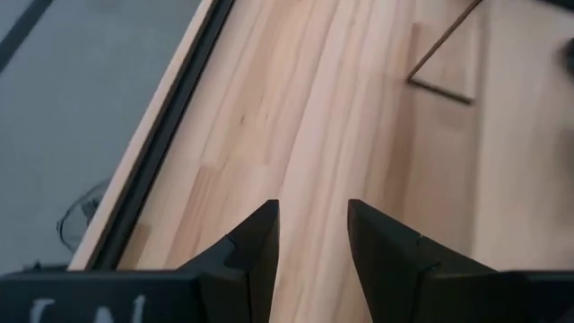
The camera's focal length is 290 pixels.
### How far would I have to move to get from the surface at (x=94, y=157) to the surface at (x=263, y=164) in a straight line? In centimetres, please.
about 105.0 centimetres

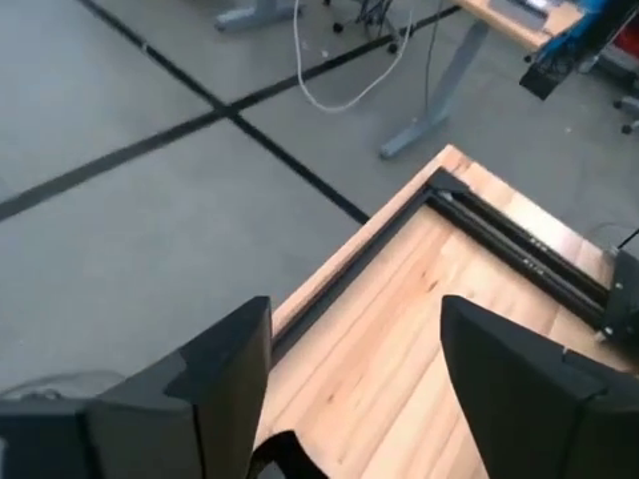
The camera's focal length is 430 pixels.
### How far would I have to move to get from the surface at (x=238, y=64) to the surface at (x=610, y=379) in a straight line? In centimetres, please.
about 237.8 centimetres

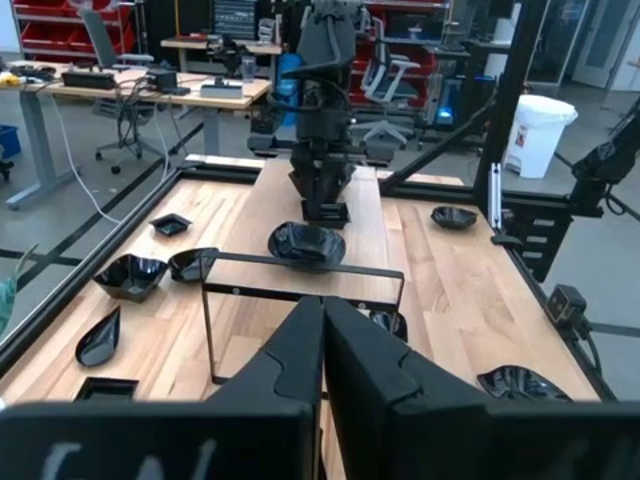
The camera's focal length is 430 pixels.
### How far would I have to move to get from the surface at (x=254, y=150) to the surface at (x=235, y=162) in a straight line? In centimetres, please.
about 61.5 centimetres

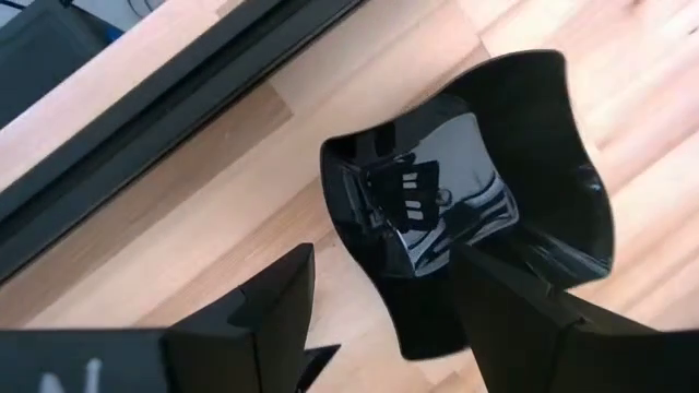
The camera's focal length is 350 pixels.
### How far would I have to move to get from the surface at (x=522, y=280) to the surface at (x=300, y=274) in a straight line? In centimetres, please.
about 5.1 centimetres

